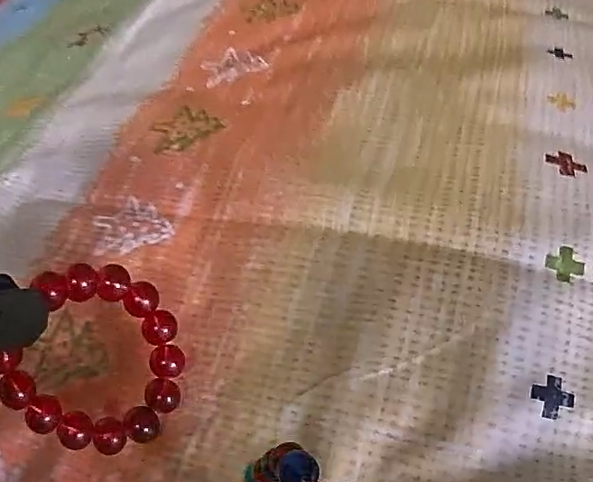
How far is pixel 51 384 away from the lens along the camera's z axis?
20.5 cm

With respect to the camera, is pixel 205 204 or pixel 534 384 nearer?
pixel 534 384

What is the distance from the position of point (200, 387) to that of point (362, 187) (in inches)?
4.35

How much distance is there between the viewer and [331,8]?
357mm

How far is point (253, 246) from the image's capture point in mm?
233

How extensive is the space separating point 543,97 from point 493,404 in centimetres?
18.0

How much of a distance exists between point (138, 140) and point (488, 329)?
206mm

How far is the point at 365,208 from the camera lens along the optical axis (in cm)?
23.4

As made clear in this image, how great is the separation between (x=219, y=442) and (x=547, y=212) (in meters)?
0.162

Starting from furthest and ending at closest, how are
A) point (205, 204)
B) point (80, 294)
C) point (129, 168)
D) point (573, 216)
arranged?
point (129, 168) > point (205, 204) > point (573, 216) > point (80, 294)

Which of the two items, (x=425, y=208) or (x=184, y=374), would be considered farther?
(x=425, y=208)

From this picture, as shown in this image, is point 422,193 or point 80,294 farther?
point 422,193

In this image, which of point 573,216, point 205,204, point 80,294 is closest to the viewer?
point 80,294

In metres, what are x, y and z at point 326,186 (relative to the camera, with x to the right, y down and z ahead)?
(0.013, -0.025, 0.247)

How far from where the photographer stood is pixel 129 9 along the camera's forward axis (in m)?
0.407

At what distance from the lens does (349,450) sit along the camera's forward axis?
172mm

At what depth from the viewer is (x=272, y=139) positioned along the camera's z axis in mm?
275

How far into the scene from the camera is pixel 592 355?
178 mm

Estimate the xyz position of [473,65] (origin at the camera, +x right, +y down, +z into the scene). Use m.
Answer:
(0.097, -0.104, 0.296)

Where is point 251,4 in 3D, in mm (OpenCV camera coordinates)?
(-33, -173, 376)

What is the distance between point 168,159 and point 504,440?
0.676 feet

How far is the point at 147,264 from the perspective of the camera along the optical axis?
0.237 meters

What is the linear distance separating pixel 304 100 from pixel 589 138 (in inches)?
5.80
